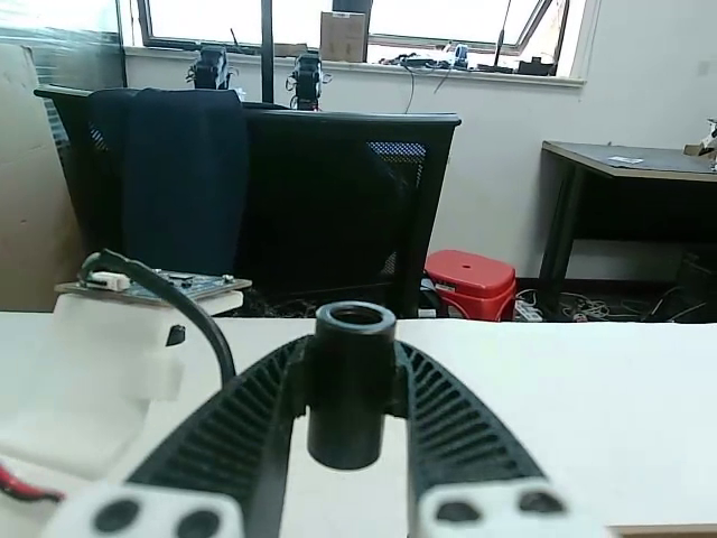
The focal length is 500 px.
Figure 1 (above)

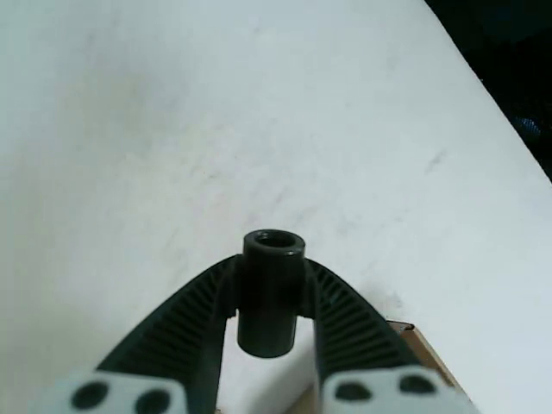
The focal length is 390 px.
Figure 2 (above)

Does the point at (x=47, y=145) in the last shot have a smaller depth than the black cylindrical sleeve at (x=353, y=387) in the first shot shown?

no

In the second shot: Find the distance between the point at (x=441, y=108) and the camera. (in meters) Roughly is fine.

0.4

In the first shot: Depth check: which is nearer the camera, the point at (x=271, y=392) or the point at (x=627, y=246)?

point at (x=271, y=392)

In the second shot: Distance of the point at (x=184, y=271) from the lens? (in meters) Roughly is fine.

0.3

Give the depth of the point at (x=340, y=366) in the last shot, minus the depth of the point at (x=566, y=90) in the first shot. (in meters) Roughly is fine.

-2.4

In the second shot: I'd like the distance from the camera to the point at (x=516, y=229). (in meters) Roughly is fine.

0.4

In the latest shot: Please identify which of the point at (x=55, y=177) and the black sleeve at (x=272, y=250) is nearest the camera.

black sleeve at (x=272, y=250)

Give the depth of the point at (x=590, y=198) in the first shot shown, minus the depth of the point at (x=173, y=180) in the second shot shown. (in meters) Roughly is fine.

2.1

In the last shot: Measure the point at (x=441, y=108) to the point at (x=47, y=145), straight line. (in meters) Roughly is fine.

0.4

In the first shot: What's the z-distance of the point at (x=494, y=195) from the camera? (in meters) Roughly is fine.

2.6

